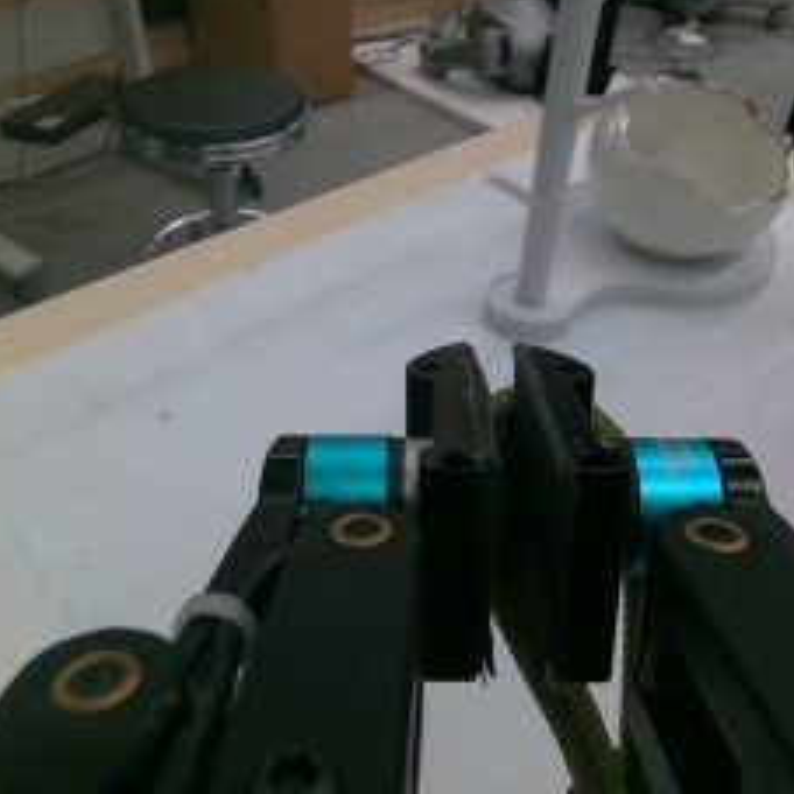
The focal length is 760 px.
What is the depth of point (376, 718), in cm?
4.8
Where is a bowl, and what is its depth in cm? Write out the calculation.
Pixel: (659, 190)
Edge pixels: (589, 169), (792, 169)
Apparent span = 792 - 589 = 203 px
True span ~ 13.7 cm
Depth = focal length * true span / apparent span = 760 * 13.7 / 203 = 51.3 cm
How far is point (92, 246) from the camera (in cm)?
172.2
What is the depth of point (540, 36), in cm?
234.6
